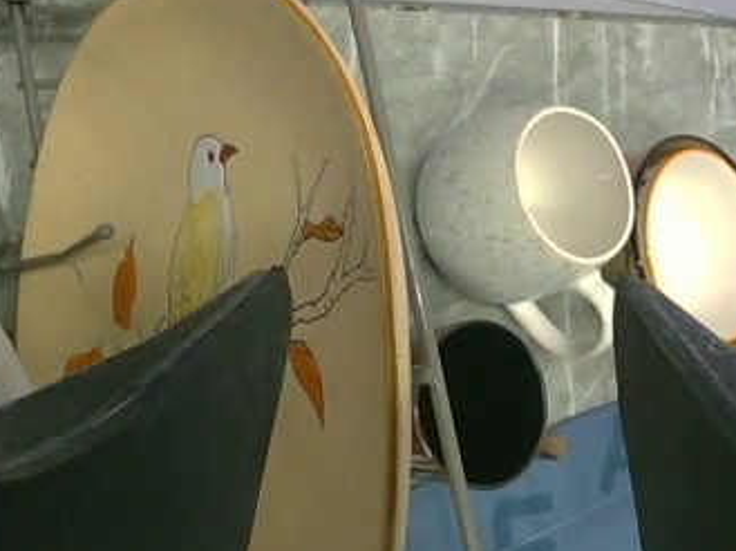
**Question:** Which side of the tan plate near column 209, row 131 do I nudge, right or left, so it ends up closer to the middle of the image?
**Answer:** Left.

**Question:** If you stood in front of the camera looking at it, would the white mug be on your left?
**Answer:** Yes.

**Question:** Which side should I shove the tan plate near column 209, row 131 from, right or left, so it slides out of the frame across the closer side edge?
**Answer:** Right.

